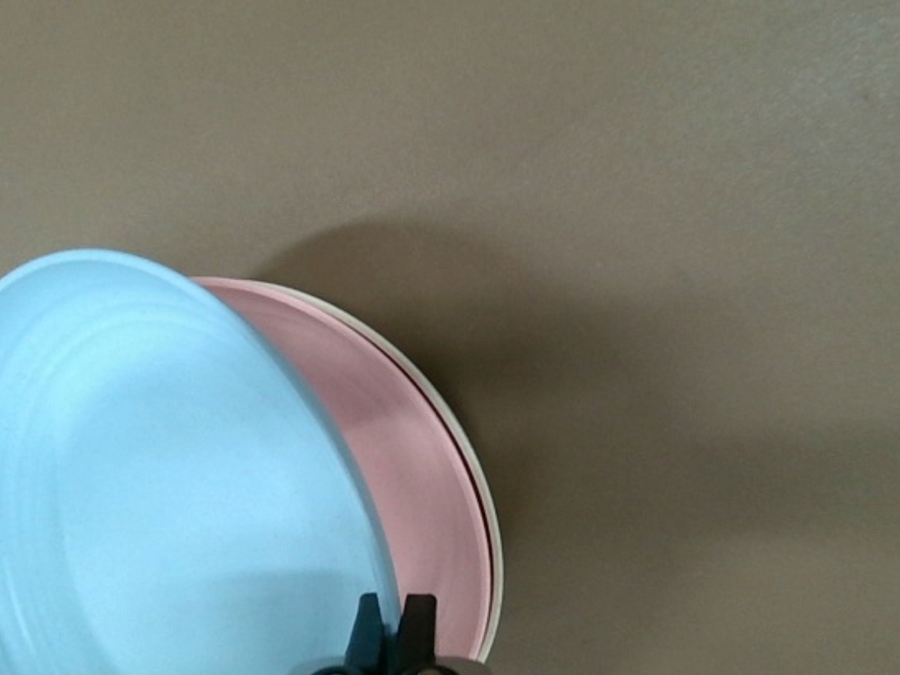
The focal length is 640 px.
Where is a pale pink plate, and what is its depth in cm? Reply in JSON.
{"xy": [403, 476], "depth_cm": 22.7}
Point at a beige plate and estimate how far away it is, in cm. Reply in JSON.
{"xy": [489, 529], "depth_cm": 21.7}
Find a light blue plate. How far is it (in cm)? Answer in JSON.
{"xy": [122, 494], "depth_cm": 21.3}
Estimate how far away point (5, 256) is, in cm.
28.0
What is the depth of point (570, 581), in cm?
22.9
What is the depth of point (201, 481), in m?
0.20
